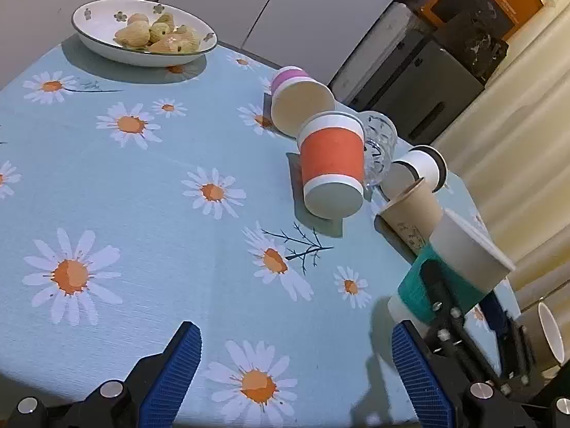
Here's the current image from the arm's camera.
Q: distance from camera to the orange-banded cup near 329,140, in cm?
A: 29.0 centimetres
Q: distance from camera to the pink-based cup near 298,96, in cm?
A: 32.9 centimetres
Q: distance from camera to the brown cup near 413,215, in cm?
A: 32.7 centimetres
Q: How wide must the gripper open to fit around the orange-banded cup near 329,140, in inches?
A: 2.3 inches
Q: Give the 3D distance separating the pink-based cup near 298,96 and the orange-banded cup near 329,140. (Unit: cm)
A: 8.3 centimetres
